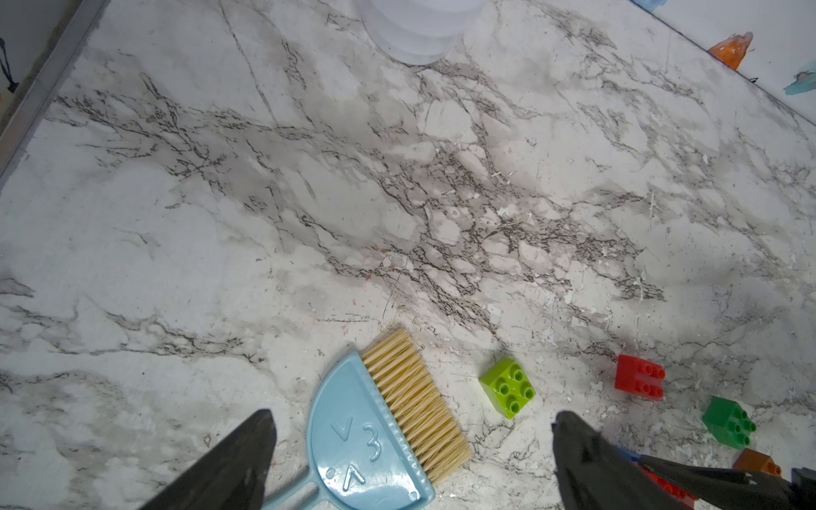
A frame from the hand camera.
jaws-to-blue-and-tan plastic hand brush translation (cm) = 4.3 to the left, 11.7 down, 7.2 forward
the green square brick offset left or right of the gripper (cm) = 32.0 to the right
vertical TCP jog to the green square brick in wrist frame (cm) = 17.9 down
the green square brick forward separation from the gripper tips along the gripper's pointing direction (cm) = 12.5
